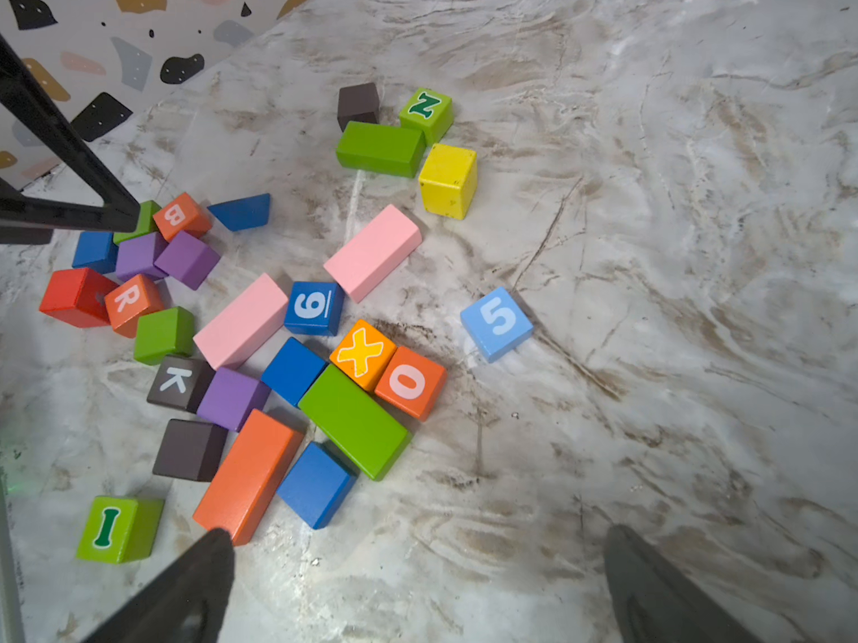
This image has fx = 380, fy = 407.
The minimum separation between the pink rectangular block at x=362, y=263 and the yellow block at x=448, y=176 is 17mm.
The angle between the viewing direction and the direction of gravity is 25 degrees.
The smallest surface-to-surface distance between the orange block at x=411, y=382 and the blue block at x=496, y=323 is 22mm.
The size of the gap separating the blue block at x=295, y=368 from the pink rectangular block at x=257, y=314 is 16mm.
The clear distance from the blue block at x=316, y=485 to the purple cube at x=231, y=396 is 41mm.
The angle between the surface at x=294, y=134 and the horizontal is 0 degrees.
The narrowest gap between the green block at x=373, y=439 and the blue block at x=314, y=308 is 23mm.
